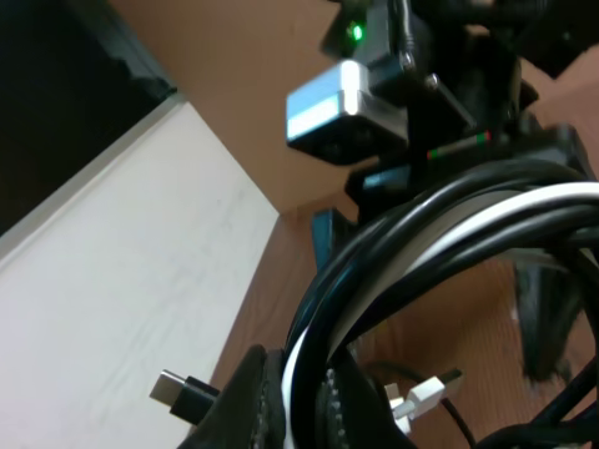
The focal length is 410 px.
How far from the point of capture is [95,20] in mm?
844

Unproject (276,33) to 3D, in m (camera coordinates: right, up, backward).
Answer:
(-0.045, 0.369, -0.778)

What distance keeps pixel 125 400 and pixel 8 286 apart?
0.711 feet

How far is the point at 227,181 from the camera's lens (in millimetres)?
934

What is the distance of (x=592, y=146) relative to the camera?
61.2 cm

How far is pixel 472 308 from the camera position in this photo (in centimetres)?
51.0

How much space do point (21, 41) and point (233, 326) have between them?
2.224 ft

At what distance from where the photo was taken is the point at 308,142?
0.554 ft

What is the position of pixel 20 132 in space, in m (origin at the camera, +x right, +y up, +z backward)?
(-0.497, 0.164, -0.717)

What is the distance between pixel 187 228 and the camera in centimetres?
77.6

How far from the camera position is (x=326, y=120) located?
15.5 cm

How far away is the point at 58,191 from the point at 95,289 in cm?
17.3

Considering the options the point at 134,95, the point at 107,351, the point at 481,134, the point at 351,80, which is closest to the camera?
the point at 351,80

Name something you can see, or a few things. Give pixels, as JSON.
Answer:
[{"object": "black plug", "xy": [184, 392]}]

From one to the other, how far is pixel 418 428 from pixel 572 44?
0.387 m

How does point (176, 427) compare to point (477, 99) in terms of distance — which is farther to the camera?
point (176, 427)

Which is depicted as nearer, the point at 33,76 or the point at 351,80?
the point at 351,80

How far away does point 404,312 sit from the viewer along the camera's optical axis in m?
0.569
